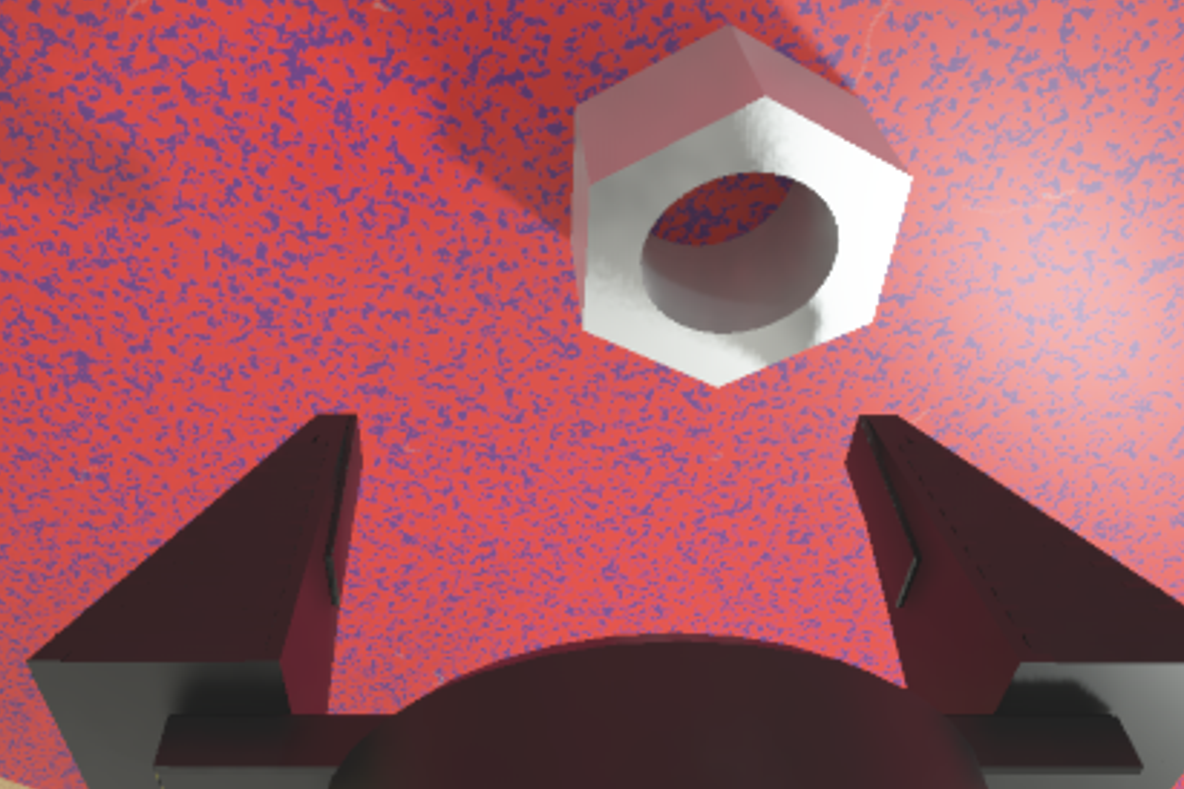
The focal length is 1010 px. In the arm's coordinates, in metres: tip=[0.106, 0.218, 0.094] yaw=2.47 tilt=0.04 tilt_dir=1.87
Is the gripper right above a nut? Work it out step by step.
Nut: at (756, 272)
Spot straight below the gripper: (585, 301)
Gap right in the picture ≈ 0.023 m
Gap up in the picture ≈ 0.012 m
Picture right, in the arm's axes = (cos(yaw), sin(yaw)) = (cos(2.47), sin(2.47)) = (-0.783, 0.622)
Picture up, in the arm's axes = (-sin(yaw), cos(yaw)) = (-0.622, -0.783)
Move = gap right · picture right + gap up · picture up = 0.023 · (-0.783, 0.622) + 0.012 · (-0.622, -0.783) = (-0.025, 0.005) m
Target = tip + move = (0.106, 0.218) + (-0.025, 0.005) = (0.081, 0.223) m
Length of the move = √((-0.025)² + 0.005²) = 0.025 m
Lined up (within 0.02 m)? 0.025 ≥ 0.02, so no
